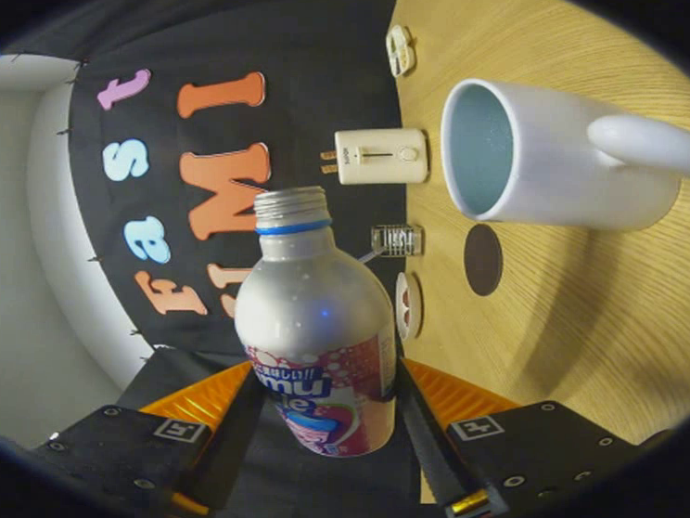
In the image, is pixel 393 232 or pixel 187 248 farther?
pixel 187 248

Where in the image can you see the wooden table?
(609,341)

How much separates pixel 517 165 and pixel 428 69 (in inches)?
15.65

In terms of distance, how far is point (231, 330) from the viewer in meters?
1.18

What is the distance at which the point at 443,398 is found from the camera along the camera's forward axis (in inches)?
4.05

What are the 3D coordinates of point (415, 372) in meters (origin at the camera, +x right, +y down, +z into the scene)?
(0.033, 0.059, 0.128)

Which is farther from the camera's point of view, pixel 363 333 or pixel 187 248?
pixel 187 248

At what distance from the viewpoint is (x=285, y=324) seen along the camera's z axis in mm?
101

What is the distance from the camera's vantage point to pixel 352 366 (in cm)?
10.7

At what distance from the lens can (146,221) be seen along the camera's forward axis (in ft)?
3.02

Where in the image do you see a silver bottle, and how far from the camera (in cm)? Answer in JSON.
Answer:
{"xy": [317, 322], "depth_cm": 10.1}

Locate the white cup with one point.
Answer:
(554, 160)

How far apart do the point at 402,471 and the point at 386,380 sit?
1.07 meters

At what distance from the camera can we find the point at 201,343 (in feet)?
4.00

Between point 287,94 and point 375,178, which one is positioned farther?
point 287,94

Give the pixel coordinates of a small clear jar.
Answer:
(397,239)

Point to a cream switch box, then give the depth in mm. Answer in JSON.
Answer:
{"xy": [379, 157], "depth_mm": 505}

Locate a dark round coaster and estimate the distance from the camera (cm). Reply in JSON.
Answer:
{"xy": [483, 259], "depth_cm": 33.5}

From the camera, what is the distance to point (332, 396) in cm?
10.9

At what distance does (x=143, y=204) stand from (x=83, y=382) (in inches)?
65.31

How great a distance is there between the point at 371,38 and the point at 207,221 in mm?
848

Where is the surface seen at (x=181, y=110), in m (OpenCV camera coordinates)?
(-0.495, -0.531, 0.734)

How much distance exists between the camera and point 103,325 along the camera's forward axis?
1302 millimetres
